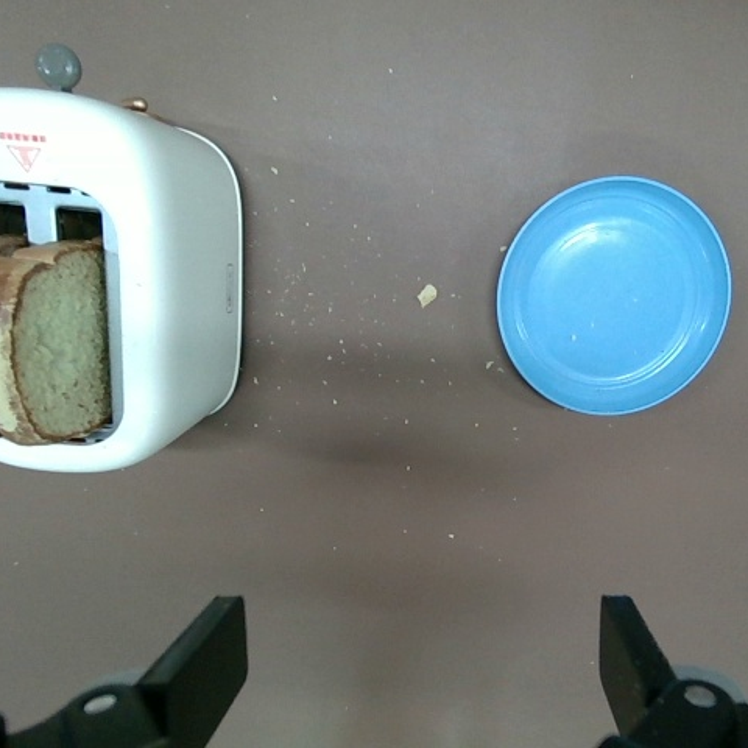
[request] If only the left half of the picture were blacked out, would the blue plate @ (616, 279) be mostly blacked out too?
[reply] No.
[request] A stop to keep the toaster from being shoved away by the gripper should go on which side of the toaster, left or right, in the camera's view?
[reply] Left.
